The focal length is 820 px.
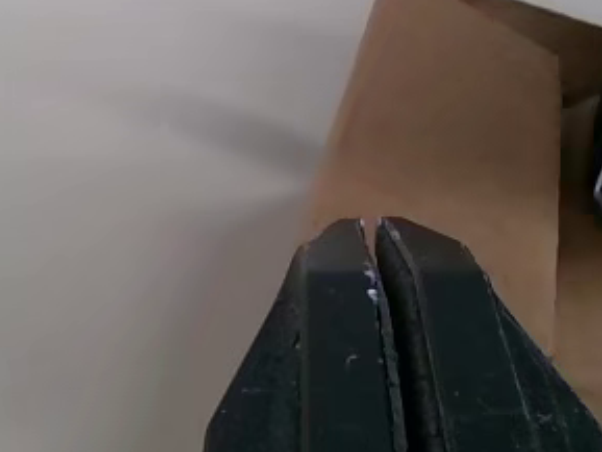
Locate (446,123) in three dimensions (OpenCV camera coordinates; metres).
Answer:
(0.022, -0.015, 0.121)

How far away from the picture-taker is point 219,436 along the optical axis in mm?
64

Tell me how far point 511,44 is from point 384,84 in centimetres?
2.3

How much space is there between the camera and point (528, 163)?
0.118 m

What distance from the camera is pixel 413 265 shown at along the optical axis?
0.077m

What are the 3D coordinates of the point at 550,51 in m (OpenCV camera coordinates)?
(0.041, -0.029, 0.134)

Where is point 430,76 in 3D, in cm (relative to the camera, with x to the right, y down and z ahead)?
(2.0, -2.4, 12.8)

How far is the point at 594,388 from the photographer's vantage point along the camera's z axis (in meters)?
0.105

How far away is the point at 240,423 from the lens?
0.064 m

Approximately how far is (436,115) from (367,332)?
6.1 cm

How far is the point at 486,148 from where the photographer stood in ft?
0.390

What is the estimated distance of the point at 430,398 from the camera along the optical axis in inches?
2.53

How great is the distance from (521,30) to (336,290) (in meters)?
0.084

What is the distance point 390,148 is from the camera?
0.118m

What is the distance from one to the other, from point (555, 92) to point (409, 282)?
0.064m

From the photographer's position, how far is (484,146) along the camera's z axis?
119mm
